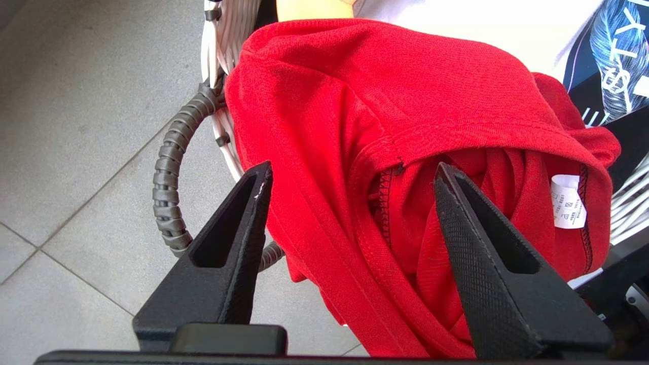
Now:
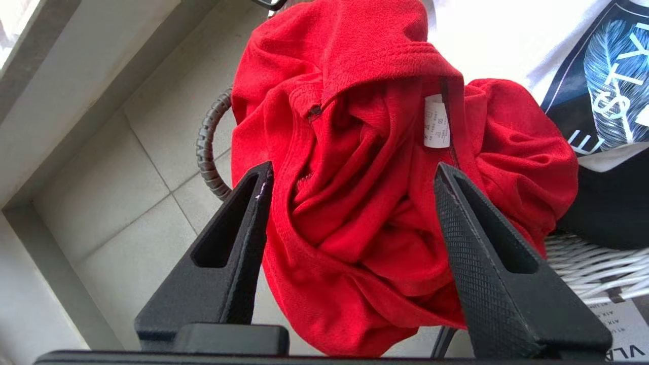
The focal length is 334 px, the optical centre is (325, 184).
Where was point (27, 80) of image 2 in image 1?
out of view
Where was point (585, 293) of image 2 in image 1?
hidden
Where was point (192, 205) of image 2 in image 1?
[77, 255]
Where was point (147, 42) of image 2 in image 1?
out of view
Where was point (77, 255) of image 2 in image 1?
out of view
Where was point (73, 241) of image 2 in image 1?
out of view
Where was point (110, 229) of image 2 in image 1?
out of view
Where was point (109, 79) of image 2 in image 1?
out of view
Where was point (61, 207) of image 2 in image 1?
out of view
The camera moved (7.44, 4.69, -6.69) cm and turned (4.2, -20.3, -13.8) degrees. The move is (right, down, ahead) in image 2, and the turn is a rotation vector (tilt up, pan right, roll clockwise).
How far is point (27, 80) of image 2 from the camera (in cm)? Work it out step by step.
Match in image 1: out of view, so can't triangulate
Depth ≈ 53.2 cm
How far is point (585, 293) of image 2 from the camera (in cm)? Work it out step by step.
Match in image 1: hidden, so can't triangulate
Depth ≈ 24.6 cm
